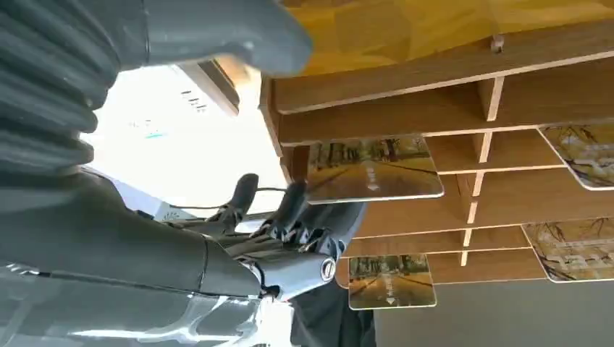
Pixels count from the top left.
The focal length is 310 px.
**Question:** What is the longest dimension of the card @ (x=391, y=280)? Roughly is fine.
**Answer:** approx. 0.05 metres

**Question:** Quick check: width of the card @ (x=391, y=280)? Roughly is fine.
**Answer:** approx. 0.03 metres

